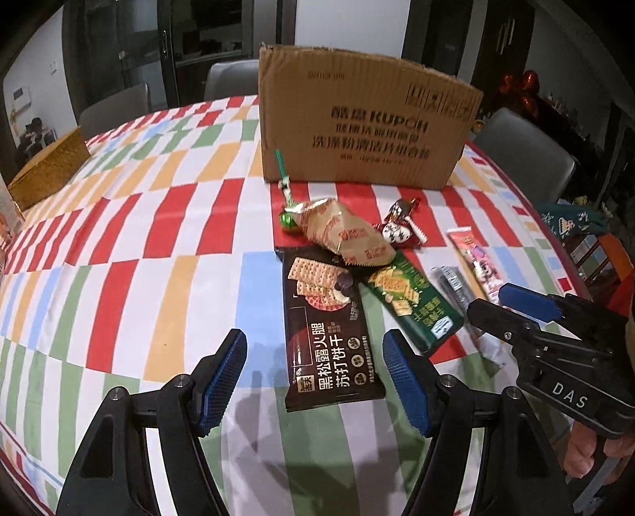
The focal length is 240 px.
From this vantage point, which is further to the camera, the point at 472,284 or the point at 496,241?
the point at 496,241

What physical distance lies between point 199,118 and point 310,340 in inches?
20.79

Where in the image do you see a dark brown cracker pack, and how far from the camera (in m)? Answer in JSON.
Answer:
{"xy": [326, 330], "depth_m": 0.153}

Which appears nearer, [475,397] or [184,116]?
[475,397]

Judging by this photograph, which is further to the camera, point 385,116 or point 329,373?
point 385,116

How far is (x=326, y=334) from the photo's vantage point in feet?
0.496

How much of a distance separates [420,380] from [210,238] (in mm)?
204

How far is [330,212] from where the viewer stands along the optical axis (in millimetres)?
171

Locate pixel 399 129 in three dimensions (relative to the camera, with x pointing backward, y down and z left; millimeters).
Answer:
(-212, -145, -88)

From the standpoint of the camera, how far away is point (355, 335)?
15.2 centimetres

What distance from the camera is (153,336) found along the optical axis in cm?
15.2

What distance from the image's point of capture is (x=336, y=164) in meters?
0.248

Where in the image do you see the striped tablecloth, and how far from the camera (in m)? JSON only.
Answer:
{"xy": [119, 238], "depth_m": 0.207}

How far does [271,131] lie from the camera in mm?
209

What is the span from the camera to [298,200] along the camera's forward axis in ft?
0.814

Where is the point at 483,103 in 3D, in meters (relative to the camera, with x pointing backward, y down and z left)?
(-1.614, -1.719, -1.741)

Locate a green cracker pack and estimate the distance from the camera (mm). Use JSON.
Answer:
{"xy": [413, 302], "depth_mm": 173}

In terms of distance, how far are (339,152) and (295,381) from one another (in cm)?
21.8

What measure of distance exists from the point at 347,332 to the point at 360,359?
2.0 centimetres

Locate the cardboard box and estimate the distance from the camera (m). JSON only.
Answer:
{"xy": [365, 119], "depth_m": 0.203}

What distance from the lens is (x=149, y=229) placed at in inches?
8.51
